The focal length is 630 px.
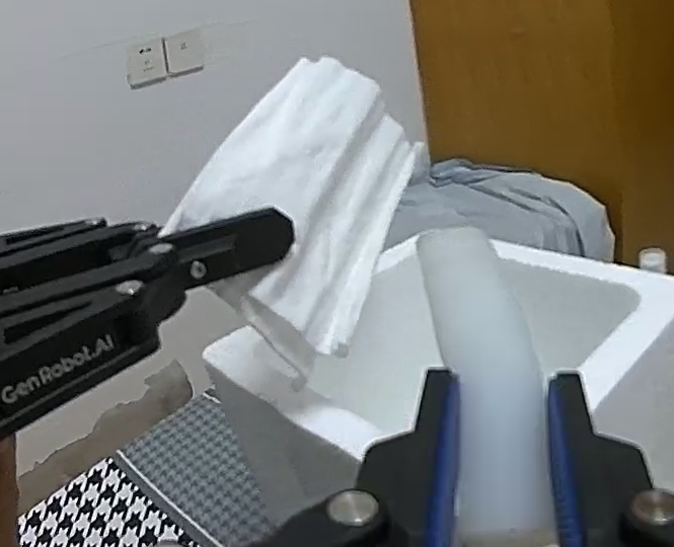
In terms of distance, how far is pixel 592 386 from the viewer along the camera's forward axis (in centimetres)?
21.5

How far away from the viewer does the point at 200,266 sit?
0.623 ft

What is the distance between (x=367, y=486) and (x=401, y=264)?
274 millimetres

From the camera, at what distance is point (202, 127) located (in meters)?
1.268

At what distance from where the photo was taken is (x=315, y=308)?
0.742ft

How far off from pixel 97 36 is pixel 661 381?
3.736 ft

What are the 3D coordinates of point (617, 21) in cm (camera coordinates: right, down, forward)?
(62.1, -58.1, 123.1)

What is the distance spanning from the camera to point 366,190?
0.818 ft

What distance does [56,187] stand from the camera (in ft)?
3.553

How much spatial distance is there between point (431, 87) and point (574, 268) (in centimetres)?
146.8

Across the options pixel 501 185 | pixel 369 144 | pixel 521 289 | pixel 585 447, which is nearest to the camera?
pixel 585 447

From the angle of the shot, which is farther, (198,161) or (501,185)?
(501,185)

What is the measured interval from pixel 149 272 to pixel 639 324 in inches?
7.73

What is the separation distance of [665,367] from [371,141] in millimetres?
163

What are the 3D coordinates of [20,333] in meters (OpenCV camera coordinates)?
(-0.084, 0.016, 0.148)

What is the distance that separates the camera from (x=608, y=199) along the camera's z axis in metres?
1.409

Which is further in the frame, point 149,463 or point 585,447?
point 149,463

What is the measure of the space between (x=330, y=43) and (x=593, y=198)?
0.740 meters

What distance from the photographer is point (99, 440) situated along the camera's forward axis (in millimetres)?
1220

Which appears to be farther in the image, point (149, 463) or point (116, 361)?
point (149, 463)

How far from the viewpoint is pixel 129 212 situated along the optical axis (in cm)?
119.7

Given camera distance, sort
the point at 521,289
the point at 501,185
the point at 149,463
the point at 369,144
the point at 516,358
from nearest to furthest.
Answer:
the point at 516,358
the point at 369,144
the point at 521,289
the point at 149,463
the point at 501,185

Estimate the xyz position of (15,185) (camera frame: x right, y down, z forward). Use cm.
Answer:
(-60.2, -14.3, 102.8)
